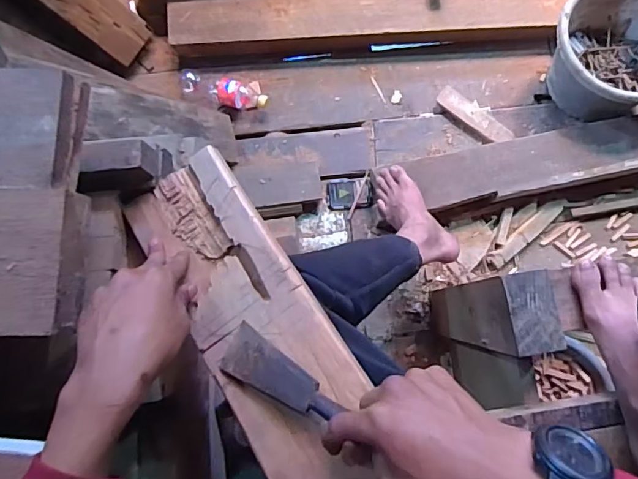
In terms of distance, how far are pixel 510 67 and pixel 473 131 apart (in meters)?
0.196

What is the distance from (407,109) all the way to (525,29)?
33.6cm

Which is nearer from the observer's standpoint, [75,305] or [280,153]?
[75,305]

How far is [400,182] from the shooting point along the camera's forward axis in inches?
37.40

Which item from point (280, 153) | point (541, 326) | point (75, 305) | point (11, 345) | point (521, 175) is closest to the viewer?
point (75, 305)

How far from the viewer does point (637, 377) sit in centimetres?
48.0

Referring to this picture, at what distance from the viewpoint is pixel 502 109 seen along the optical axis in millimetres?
1061

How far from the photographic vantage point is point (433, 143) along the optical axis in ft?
3.531

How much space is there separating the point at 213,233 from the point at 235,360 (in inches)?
5.15

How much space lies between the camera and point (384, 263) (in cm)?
69.4

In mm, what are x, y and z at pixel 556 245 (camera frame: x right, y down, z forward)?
(536, 10, 1042)

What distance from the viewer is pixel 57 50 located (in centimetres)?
91.1

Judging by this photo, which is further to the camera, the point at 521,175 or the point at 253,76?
the point at 253,76

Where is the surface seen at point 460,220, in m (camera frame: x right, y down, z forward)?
(0.318, -0.045, 1.045)

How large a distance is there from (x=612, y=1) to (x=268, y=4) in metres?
0.773

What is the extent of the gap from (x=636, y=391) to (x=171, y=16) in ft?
3.548

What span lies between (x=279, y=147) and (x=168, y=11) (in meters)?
0.389

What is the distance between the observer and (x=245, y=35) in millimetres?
1058

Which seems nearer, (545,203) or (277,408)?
(277,408)

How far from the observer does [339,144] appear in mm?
1091

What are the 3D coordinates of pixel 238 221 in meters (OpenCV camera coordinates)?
(-0.078, -0.020, 0.486)

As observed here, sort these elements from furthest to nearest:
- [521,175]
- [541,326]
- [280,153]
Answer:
[280,153], [521,175], [541,326]

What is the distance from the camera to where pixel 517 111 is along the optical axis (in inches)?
41.87
